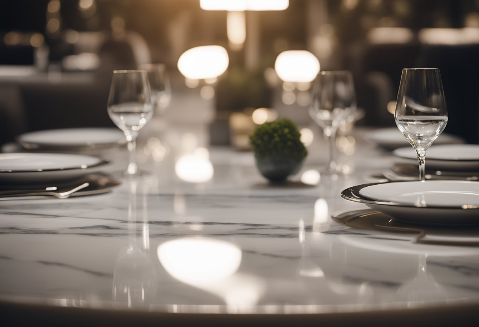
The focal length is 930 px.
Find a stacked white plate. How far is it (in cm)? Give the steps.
Position in the image: (72, 139)
Edge pixels: (17, 140), (125, 138)
Size in the image = √((125 - 17)² + (140 - 138)²) = 108 px
Actual size ≈ 25.9 cm
Depth = focal length · actual size / size in the image = 930 · 25.9 / 108 = 223.0 cm
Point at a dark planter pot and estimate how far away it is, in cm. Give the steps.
Position in the image: (277, 168)
Edge pixels: (257, 168), (300, 168)
Size in the image = 300 - 257 = 43 px
Actual size ≈ 8.3 cm
Depth = focal length · actual size / size in the image = 930 · 8.3 / 43 = 179.5 cm
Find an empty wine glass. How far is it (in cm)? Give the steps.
Position in the image: (421, 109)
Edge pixels: (420, 68), (422, 181)
Size in the image = √((422 - 420)² + (181 - 68)²) = 113 px
Actual size ≈ 18.2 cm
Depth = focal length · actual size / size in the image = 930 · 18.2 / 113 = 149.8 cm
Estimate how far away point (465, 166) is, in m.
1.76
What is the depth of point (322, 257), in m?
1.29
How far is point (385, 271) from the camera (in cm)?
123.1
